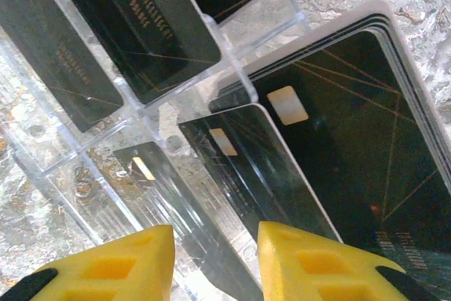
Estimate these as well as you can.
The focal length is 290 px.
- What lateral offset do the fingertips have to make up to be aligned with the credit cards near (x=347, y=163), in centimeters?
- 3.6 centimeters right
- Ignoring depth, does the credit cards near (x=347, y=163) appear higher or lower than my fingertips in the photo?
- higher
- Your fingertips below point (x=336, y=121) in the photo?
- yes
